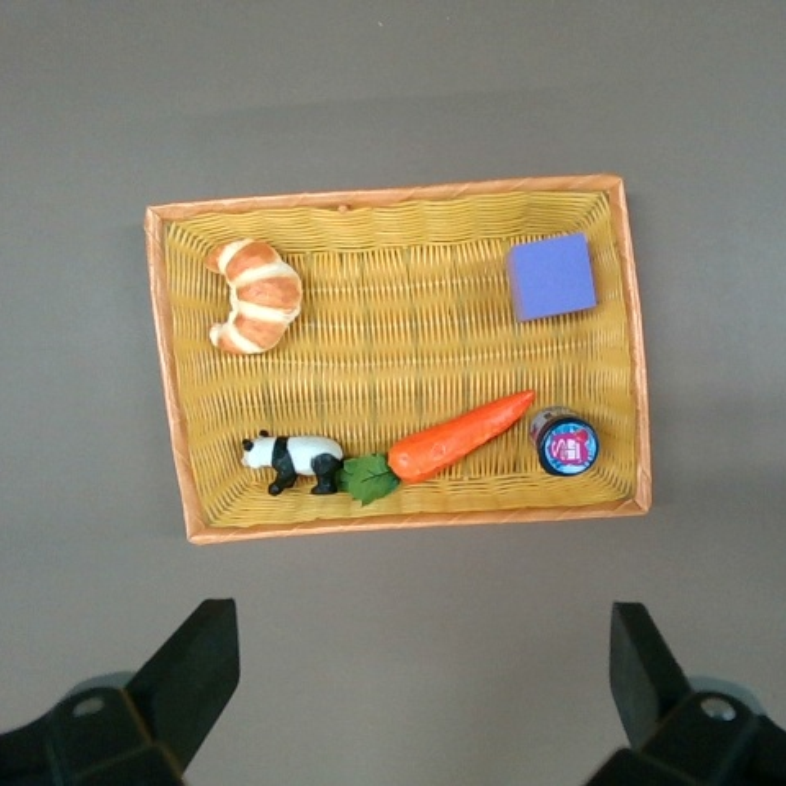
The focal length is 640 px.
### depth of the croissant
roughly 527 mm

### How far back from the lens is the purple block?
roughly 513 mm

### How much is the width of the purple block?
roughly 65 mm

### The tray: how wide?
roughly 277 mm

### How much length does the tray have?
roughly 396 mm

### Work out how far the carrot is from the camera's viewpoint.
roughly 554 mm

